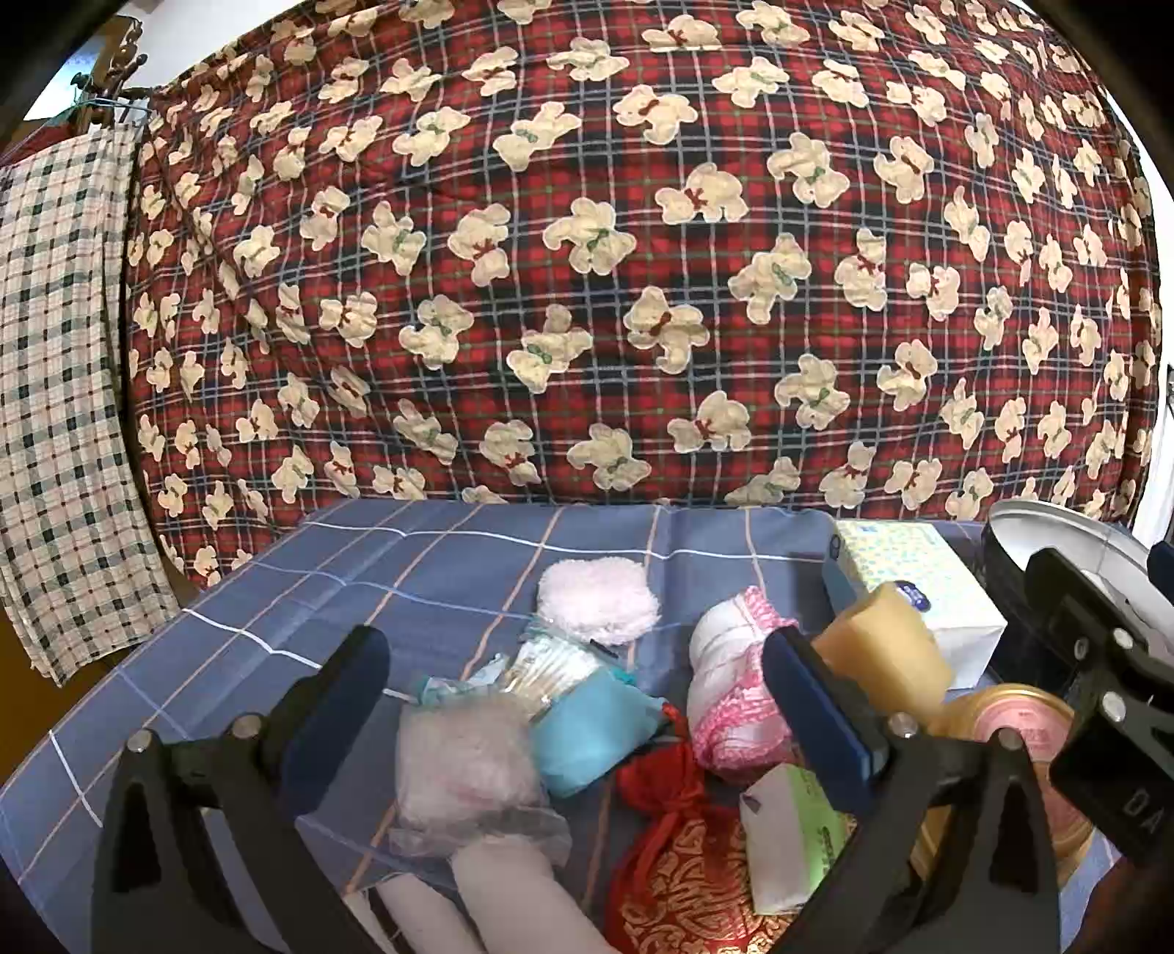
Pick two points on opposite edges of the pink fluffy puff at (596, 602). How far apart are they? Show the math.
Real size ≈ 7.1 cm
Edges: (536, 602), (658, 602)
Apparent size = 658 − 536 = 122 px
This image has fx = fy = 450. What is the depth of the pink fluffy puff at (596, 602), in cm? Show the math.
Depth = focal length × real size / apparent size = 450 × 7.1 / 122 = 26.2 cm
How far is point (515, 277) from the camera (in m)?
0.352
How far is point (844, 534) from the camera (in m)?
0.264
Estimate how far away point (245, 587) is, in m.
0.310
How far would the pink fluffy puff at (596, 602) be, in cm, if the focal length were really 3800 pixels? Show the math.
Depth = focal length × real size / apparent size = 3800 × 7.1 / 122 = 221.1 cm
